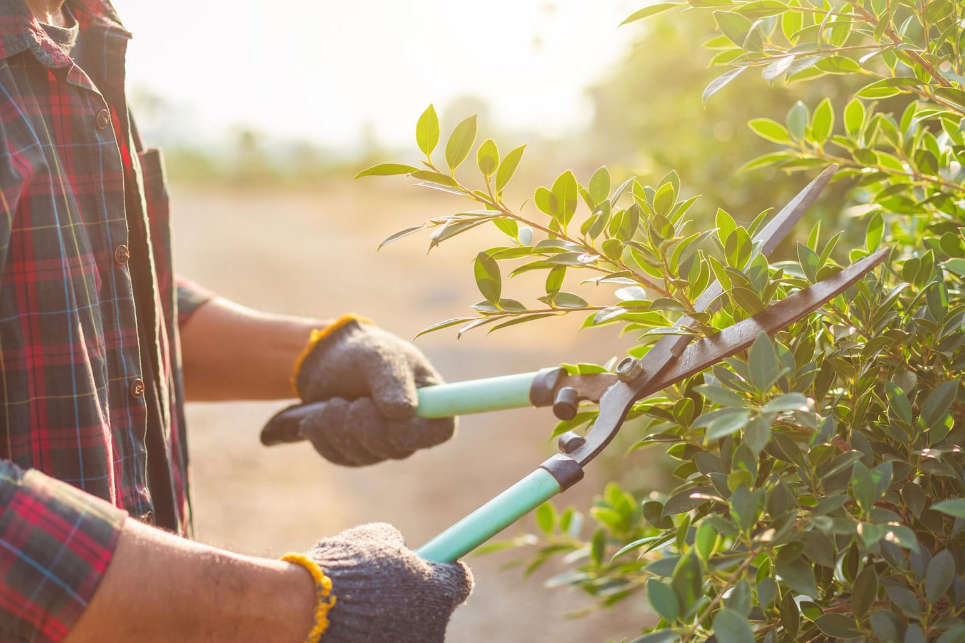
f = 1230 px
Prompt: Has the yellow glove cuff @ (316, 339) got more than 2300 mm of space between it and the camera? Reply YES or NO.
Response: NO

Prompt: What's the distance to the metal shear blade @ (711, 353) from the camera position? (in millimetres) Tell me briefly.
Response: About 759 mm.

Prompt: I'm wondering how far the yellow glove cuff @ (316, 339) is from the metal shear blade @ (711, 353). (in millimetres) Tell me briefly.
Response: 422 mm

